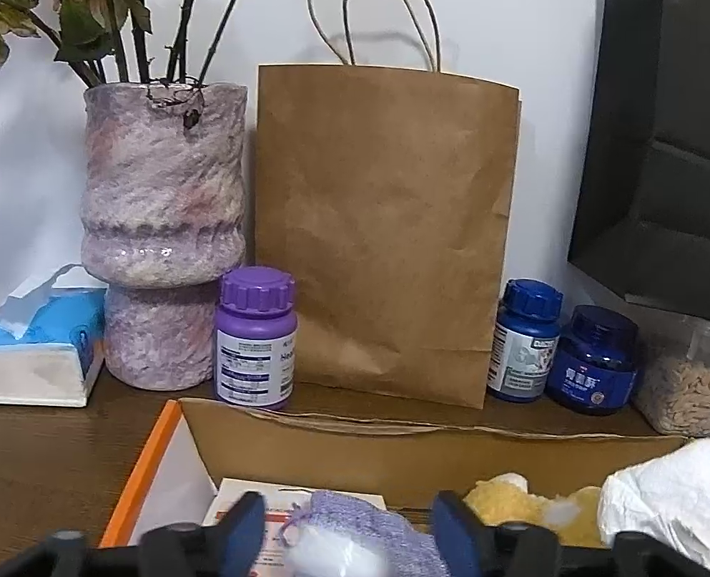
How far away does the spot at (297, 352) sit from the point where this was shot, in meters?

0.436 metres from the camera.

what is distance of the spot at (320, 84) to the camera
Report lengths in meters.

It's roughly 0.384 metres from the lens.

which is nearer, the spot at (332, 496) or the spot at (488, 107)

Looks like the spot at (332, 496).

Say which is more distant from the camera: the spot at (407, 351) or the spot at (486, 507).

The spot at (407, 351) is further away.

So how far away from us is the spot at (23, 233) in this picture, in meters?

It's 0.481 metres away.

